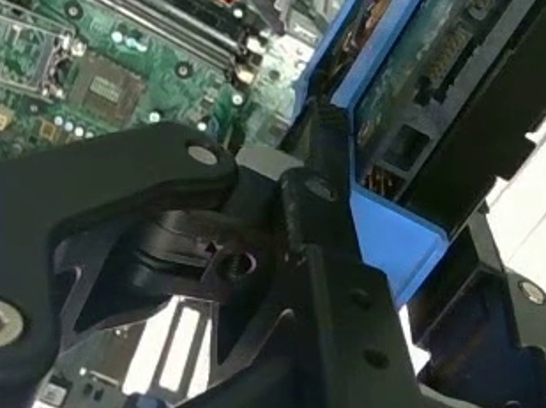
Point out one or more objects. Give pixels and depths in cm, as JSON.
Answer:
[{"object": "disk", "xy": [486, 23], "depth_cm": 11.5}]

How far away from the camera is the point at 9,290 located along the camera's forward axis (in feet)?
0.24

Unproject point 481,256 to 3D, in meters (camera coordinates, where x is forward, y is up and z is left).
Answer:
(0.127, -0.010, -0.039)

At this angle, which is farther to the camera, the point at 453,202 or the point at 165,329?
the point at 165,329

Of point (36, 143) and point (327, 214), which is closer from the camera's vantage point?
point (327, 214)

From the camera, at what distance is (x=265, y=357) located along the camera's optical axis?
0.09 m

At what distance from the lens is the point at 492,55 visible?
0.12 meters

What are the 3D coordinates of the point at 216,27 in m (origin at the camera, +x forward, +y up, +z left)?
(0.433, 0.107, 0.034)

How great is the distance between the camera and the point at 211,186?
0.11m

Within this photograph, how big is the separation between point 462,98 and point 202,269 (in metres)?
0.05

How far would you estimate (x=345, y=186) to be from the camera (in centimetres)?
11.9

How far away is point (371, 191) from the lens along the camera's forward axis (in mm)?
123

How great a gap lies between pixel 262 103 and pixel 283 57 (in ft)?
0.11

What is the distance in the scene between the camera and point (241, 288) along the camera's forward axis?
11.0 cm

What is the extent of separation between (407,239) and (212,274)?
1.40 inches

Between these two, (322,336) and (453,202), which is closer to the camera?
(322,336)

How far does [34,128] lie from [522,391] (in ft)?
1.46

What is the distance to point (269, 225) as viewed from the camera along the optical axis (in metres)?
0.12
